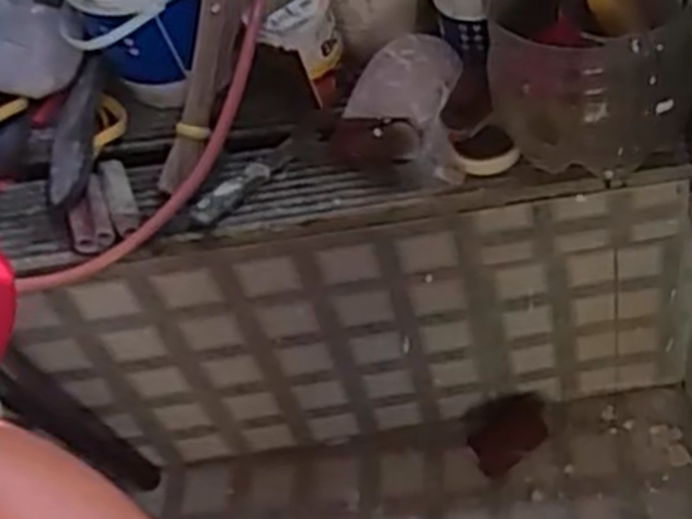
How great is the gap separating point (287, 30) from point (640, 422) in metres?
0.813

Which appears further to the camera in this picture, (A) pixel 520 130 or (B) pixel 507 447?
(B) pixel 507 447

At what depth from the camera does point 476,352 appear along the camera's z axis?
54.93 inches

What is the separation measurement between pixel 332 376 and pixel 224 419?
17.7cm

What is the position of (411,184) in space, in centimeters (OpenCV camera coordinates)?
(7.9, -8.9, 116.0)

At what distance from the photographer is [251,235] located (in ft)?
3.914

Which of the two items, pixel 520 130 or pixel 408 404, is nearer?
pixel 520 130

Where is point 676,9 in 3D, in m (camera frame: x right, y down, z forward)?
(0.350, -0.266, 0.969)

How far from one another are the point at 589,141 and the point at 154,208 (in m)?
0.524

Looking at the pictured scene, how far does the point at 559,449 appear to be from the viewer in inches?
58.49

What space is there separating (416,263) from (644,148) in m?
0.336

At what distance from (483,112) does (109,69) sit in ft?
1.595

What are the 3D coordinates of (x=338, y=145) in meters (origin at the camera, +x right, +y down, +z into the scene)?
(-0.007, -0.138, 1.189)

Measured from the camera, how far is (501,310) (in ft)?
4.322

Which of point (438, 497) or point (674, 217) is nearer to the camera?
point (674, 217)

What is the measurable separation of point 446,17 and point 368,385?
562 millimetres

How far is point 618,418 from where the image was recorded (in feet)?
4.900

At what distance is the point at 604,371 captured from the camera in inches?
58.51

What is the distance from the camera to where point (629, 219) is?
1176mm

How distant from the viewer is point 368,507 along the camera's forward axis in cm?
151.8

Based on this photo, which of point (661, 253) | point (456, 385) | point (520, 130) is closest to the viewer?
point (520, 130)

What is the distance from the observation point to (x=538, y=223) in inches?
46.44

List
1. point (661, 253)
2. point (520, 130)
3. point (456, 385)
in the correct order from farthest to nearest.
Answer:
1. point (456, 385)
2. point (661, 253)
3. point (520, 130)
